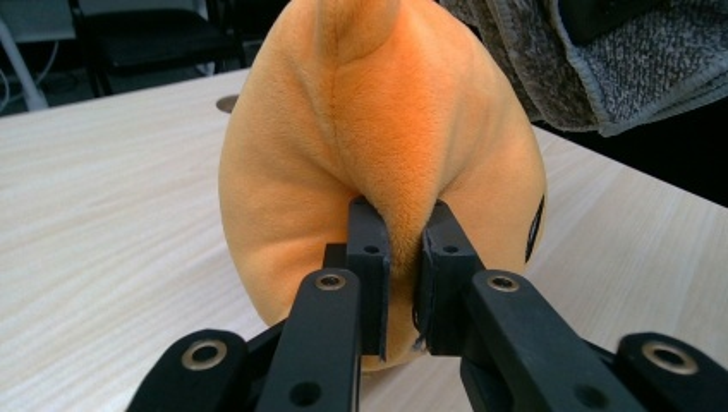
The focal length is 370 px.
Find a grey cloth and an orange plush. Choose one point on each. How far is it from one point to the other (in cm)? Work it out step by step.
Grey cloth: at (610, 84), depth ≈ 16.3 cm
Orange plush: at (380, 115), depth ≈ 8.0 cm
Offset across the image ≈ 11.1 cm
Depth offset = 16.3 − 8.0 = 8.3 cm
Total distance = √(offset across the image² + depth offset²) = √(11.1² + 8.3²) = 13.9 cm
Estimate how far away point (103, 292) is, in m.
0.205
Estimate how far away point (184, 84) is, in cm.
42.1
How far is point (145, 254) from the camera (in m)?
0.228
